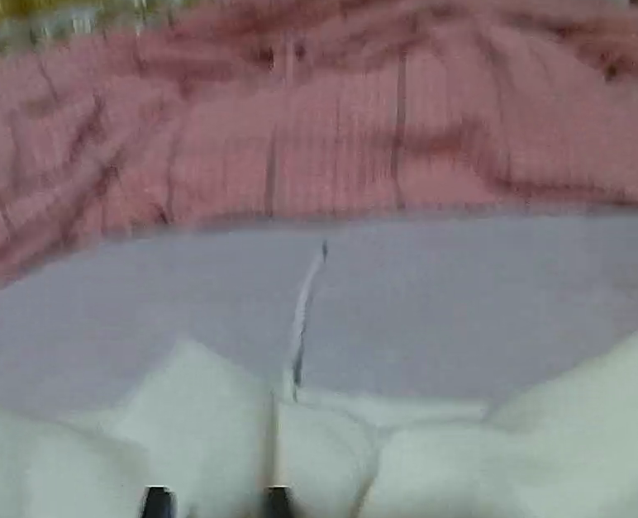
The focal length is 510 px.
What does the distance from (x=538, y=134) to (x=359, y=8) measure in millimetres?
311

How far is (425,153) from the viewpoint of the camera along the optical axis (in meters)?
0.446

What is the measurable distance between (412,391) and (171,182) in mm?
330

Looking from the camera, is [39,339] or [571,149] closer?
[39,339]

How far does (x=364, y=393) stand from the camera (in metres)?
0.255

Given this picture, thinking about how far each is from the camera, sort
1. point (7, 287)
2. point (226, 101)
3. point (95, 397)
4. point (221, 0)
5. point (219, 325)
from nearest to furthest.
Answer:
point (95, 397)
point (219, 325)
point (7, 287)
point (226, 101)
point (221, 0)

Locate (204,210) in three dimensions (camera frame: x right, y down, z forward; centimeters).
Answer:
(-10.6, -4.8, 47.2)

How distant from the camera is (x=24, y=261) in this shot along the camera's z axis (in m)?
0.452

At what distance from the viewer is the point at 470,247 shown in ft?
1.270

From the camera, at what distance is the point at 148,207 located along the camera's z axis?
0.490 metres

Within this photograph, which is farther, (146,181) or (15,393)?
(146,181)

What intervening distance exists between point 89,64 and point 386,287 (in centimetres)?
49.5

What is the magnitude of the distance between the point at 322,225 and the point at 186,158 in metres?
0.153

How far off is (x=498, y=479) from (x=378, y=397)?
0.334 feet

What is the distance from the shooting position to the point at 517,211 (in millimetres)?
439

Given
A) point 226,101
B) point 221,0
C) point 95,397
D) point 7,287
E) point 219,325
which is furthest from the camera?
point 221,0

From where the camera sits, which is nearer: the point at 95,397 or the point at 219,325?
the point at 95,397

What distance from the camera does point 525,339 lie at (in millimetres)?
286

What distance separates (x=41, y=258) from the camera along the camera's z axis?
1.514ft

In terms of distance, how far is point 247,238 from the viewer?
0.438 meters

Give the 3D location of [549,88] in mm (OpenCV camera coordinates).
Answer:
(240, -182, 465)

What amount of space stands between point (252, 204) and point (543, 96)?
0.310 m

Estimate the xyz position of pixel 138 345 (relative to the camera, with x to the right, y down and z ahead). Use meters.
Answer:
(-0.116, 0.055, 0.310)
